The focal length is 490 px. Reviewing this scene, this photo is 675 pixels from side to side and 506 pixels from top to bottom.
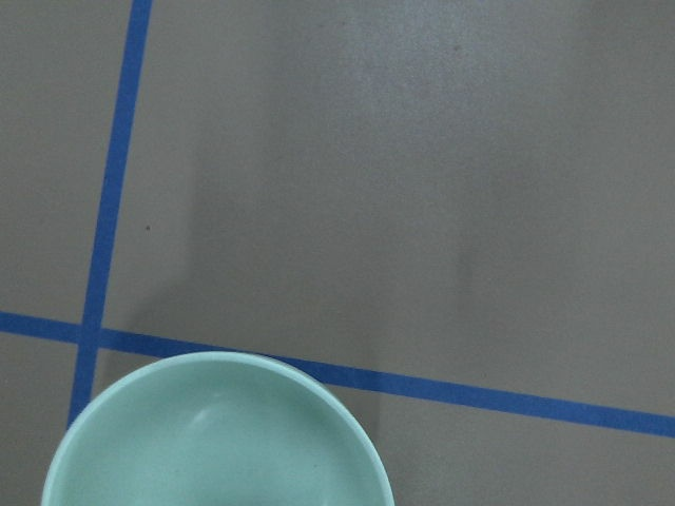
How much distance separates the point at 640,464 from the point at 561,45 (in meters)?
0.203

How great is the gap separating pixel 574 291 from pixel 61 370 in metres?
0.252

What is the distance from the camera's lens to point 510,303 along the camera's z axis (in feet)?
0.764

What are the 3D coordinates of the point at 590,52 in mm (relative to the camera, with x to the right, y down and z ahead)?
(121, -95, 232)

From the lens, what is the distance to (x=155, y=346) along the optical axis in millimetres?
239

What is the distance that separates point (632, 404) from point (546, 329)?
0.177 ft

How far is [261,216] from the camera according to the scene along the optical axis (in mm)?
237

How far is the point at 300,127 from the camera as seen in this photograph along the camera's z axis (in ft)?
0.776

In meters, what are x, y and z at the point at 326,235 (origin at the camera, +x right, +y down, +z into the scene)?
(-0.005, -0.008, 0.236)

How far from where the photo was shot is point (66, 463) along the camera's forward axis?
0.187m

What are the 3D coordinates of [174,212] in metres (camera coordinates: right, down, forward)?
(-0.080, -0.019, 0.238)

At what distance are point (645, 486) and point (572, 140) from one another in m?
0.169

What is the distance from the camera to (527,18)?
0.764ft

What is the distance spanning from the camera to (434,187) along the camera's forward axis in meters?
0.234

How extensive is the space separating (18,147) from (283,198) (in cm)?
13.4

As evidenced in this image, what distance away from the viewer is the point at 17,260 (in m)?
0.240

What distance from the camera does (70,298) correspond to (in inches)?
9.44

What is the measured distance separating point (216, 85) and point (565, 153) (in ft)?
0.563
